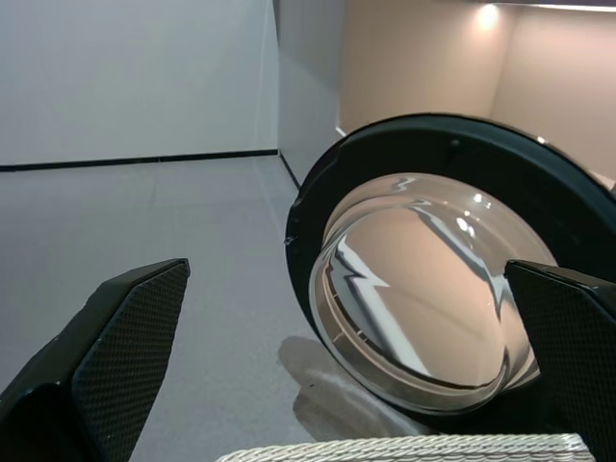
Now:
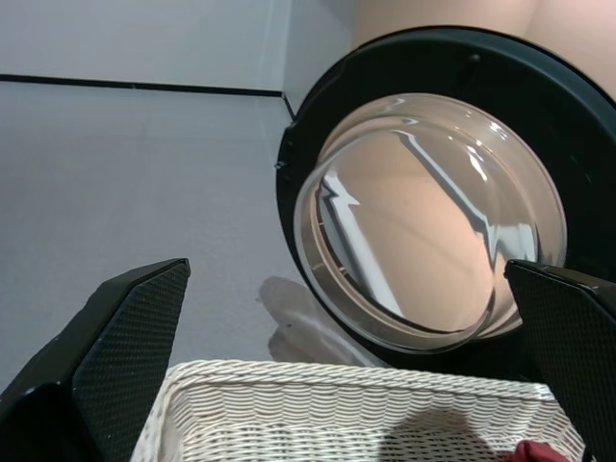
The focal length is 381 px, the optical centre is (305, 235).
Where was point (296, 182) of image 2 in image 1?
[307, 258]
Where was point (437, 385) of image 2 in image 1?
[466, 448]
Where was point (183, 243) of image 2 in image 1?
[199, 310]
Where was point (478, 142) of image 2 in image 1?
[466, 213]
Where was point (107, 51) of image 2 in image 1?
[111, 133]
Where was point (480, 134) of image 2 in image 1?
[468, 205]
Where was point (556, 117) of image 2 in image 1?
[535, 189]
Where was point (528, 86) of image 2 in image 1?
[506, 164]
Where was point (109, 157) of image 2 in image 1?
[120, 234]
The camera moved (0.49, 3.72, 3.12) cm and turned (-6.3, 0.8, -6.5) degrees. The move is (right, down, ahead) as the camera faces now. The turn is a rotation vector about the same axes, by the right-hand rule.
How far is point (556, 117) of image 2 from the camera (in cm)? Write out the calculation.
Same point in image 1: (535, 189)
Lens distortion: small
Without the rotation = (535, 189) rotated by (6.3, -0.8, 6.5) degrees = (537, 173)
Shift in y = 173 − 117 = 56 px
Pixels from centre = 173 − 235 = -62 px
Depth = (focal length × move down − pixels from centre × move ahead) / shift = (381 × 3.72 − (-62) × 3.12) / 56 = (1417.32 − (-193.44)) / 56 = 1610.76 / 56 = 28.8 cm
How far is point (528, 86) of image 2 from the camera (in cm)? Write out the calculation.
Same point in image 1: (506, 164)
Lens distortion: small
Without the rotation = (506, 164) rotated by (6.3, -0.8, 6.5) degrees = (513, 144)
Shift in y = 144 − 86 = 58 px
Pixels from centre = 144 − 235 = -91 px
Depth = (focal length × move down − pixels from centre × move ahead) / shift = (381 × 3.72 − (-91) × 3.12) / 58 = (1417.32 − (-283.92)) / 58 = 1701.24 / 58 = 29.3 cm
